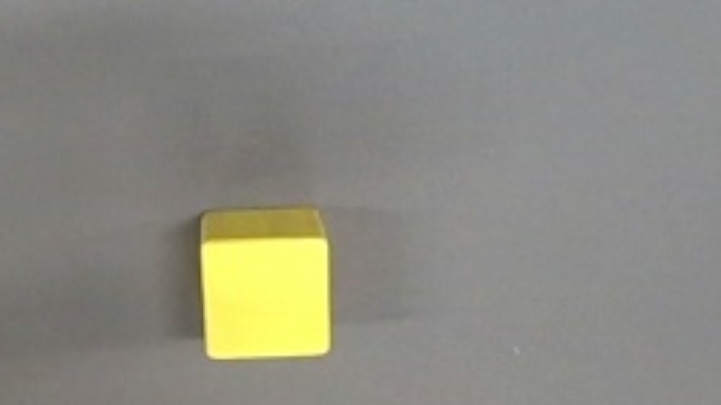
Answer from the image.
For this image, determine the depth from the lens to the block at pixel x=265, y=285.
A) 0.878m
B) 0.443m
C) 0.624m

B

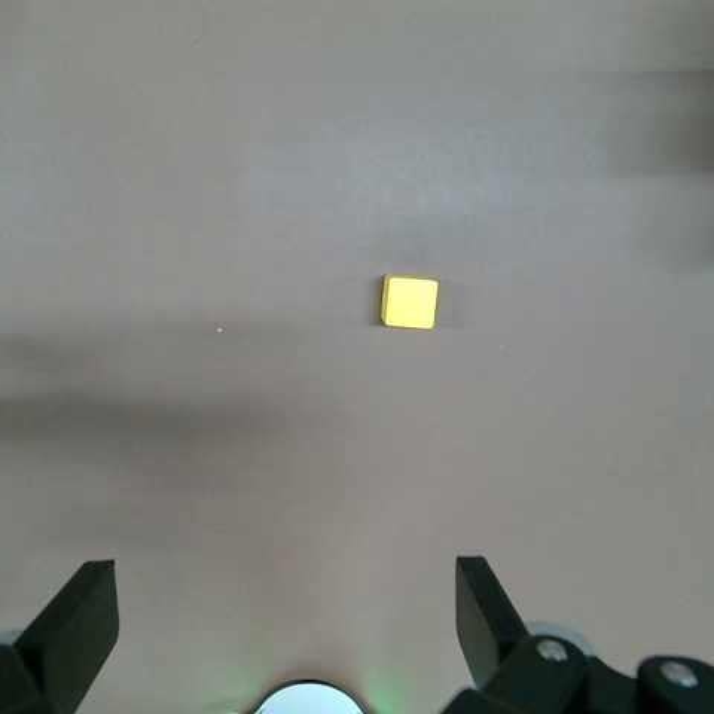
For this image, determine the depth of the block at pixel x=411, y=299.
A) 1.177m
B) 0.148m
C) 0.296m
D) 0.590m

D

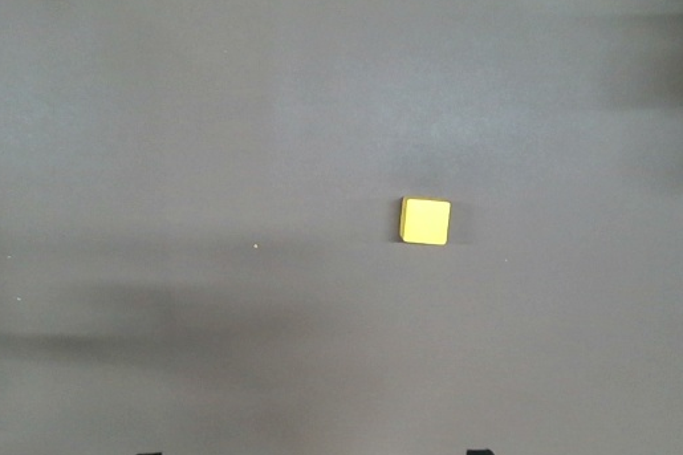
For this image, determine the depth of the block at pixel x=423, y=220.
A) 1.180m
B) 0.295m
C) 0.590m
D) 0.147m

C

